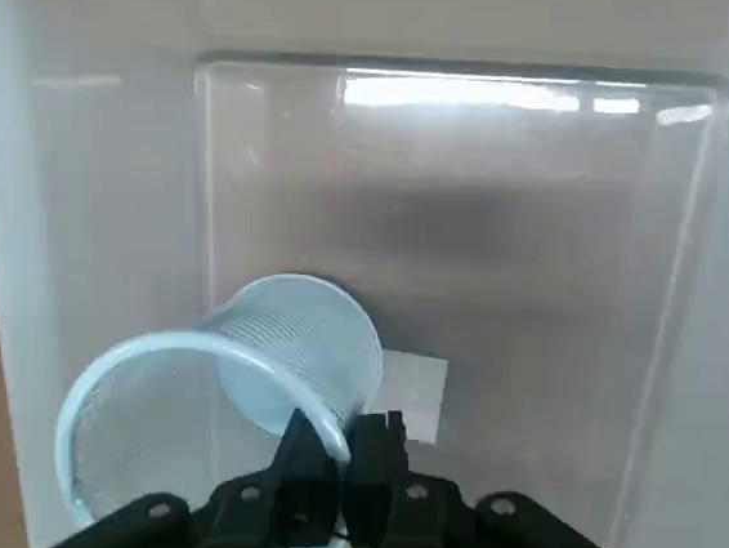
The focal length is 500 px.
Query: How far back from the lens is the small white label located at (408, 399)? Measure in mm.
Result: Roughly 241 millimeters.
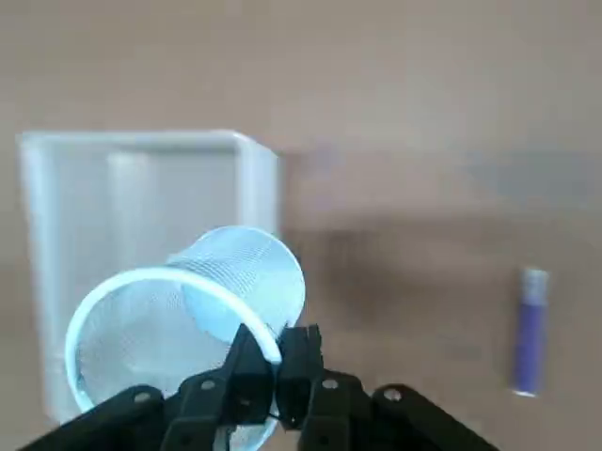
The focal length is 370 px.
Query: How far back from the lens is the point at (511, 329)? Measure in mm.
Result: Roughly 369 millimeters.
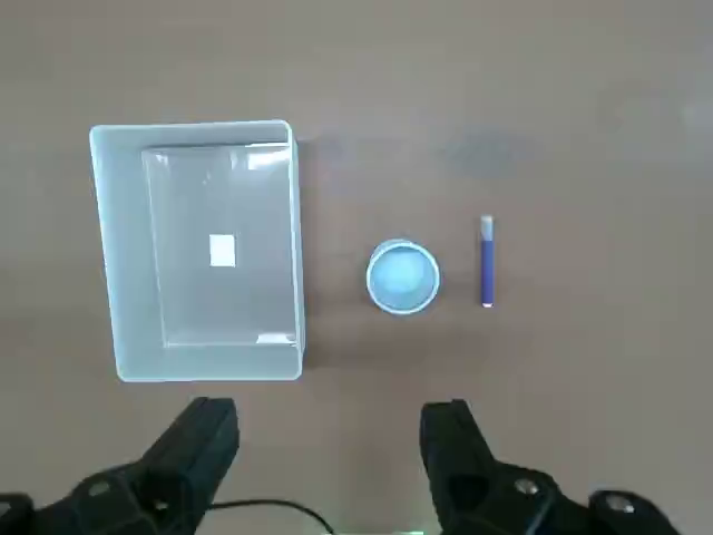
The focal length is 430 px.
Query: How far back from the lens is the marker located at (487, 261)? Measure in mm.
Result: Roughly 621 millimeters.
